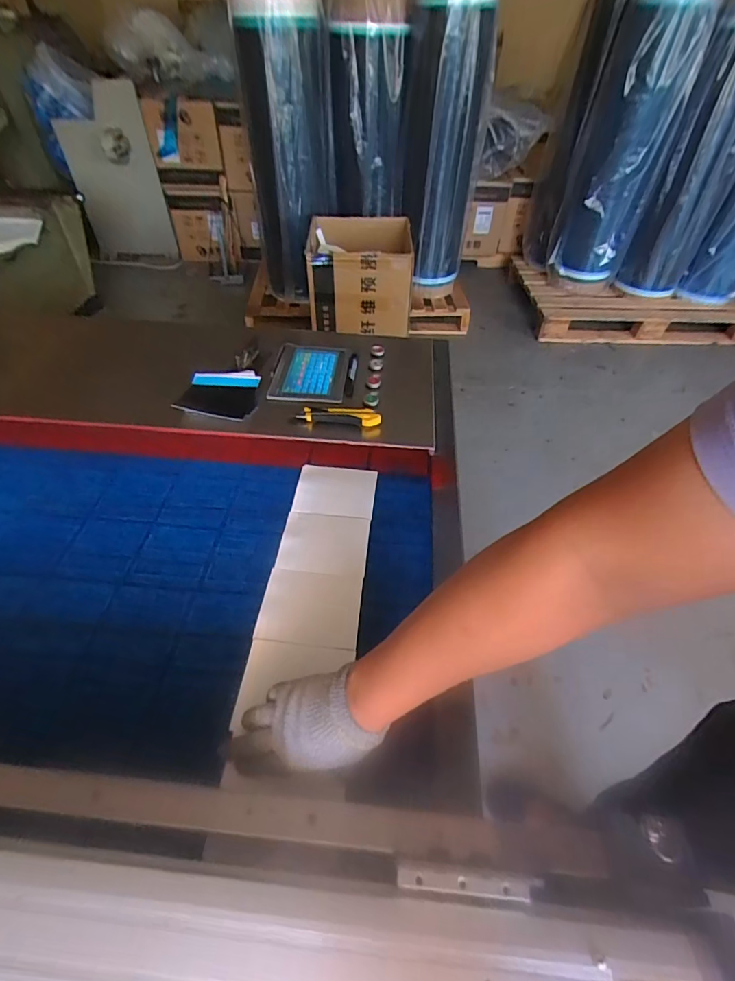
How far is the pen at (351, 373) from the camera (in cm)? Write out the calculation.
Edges: (355, 353), (347, 397)
True span across the view ≈ 8.8 cm
Span in the image = √((355 − 347)² + (397 − 353)²) = 45 px
Focal length ≈ 450 px
Depth = focal length × true span ÷ span in the image = 450 × 8.8 ÷ 45 = 88.0 cm
